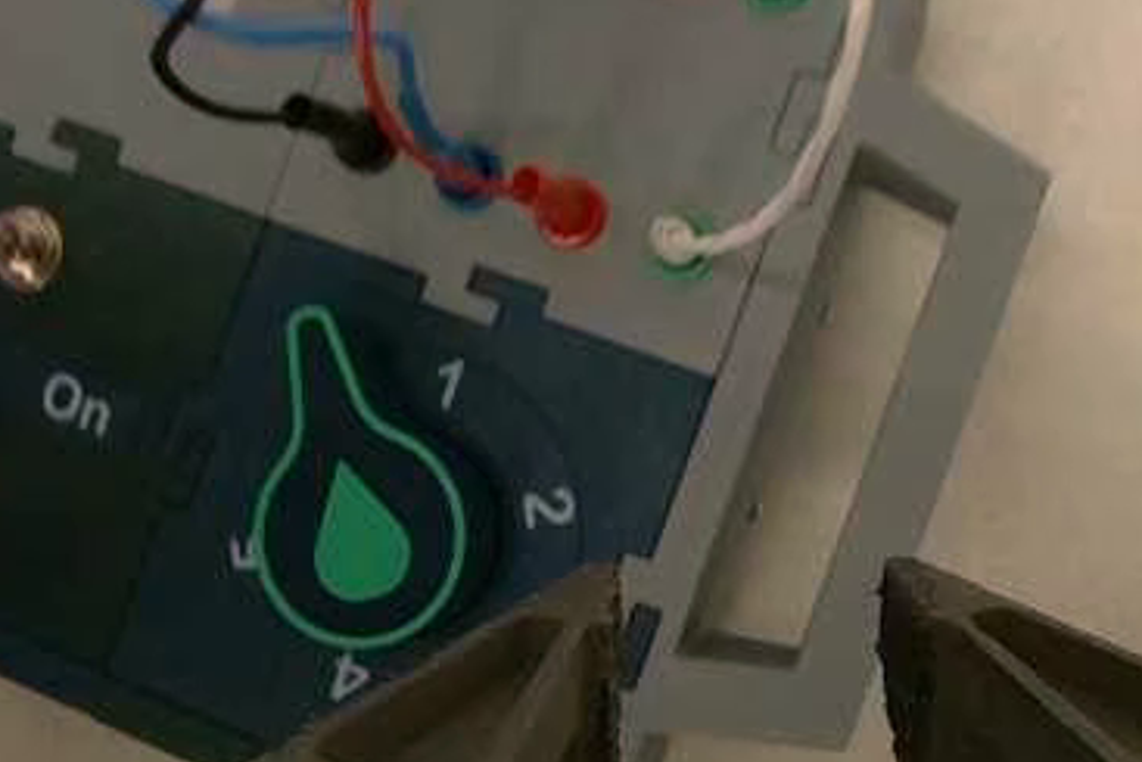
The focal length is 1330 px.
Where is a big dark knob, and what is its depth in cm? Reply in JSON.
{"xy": [362, 536], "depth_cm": 24.6}
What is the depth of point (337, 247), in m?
0.27
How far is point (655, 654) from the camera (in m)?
0.26
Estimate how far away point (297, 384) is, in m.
0.25
